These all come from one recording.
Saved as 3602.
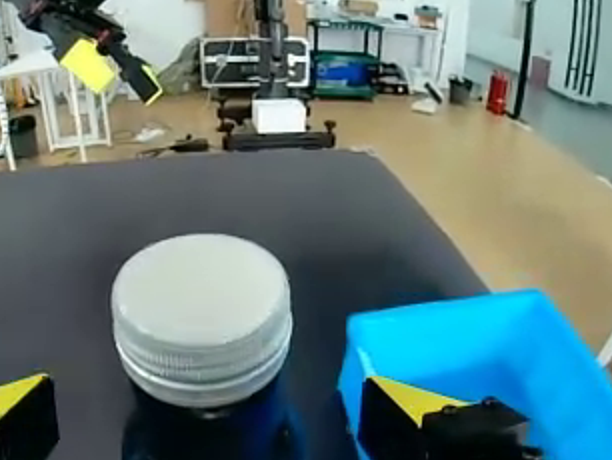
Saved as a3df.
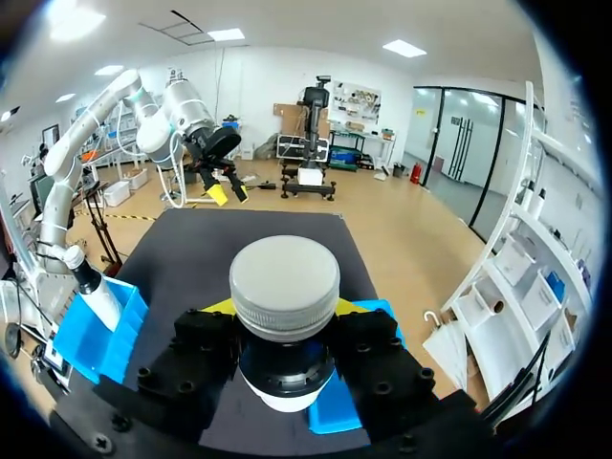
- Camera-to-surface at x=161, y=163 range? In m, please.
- ~0.47 m
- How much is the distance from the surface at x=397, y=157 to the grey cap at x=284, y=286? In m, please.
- ~5.23 m
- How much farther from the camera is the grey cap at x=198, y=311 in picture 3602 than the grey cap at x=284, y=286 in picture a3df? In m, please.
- 0.02 m
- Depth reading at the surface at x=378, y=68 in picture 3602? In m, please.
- ~4.05 m
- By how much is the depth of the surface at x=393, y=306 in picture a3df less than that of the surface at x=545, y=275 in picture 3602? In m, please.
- 0.47 m
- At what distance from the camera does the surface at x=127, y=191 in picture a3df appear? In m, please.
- ~2.08 m
